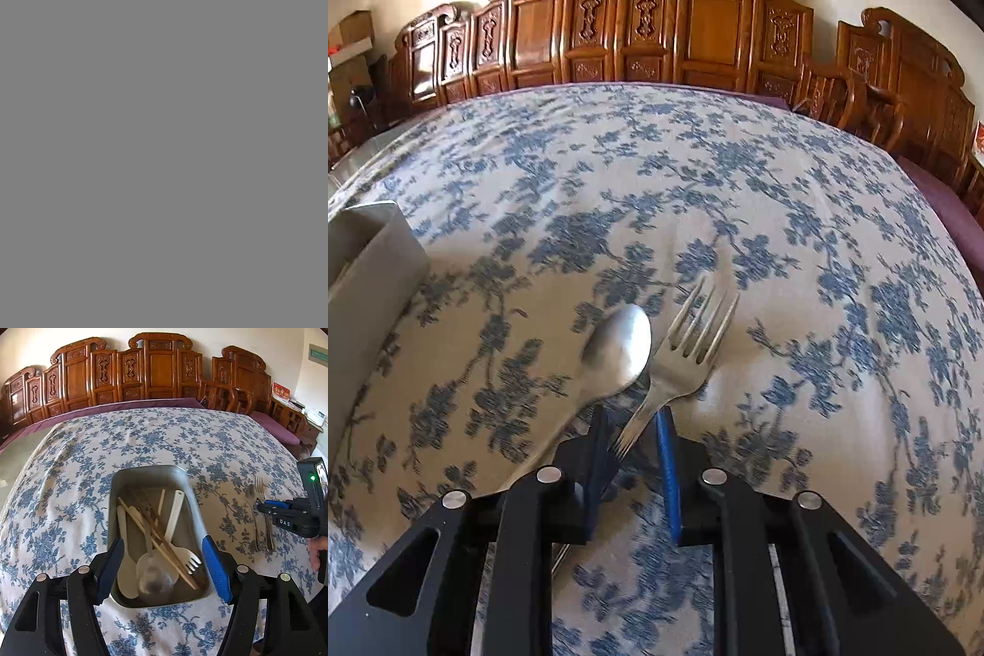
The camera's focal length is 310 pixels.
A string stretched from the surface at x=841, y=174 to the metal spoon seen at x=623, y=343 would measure 338 mm.
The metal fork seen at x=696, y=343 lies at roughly 152 mm from the camera.
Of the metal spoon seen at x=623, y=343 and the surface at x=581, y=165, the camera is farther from the surface at x=581, y=165.
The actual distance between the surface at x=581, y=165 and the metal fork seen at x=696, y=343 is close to 203 mm.
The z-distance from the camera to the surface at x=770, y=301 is 170 mm.
